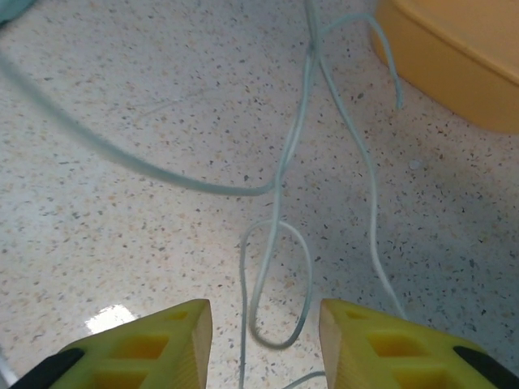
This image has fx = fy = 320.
For someone looking through this camera's viewfinder, is the yellow tray @ <455, 48> on their left or right?
Right.
If this photo were mirrored left to right, would the soft bright glare end up on the right half?
Yes.
